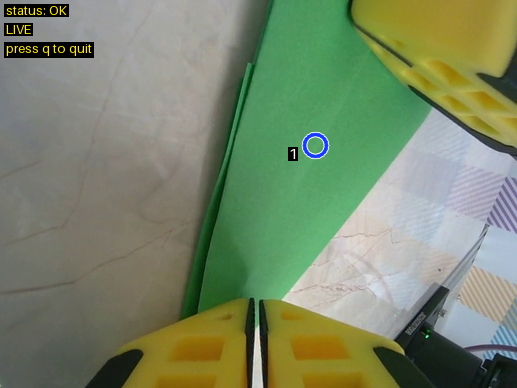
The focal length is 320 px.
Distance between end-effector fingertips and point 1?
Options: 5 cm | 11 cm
5 cm
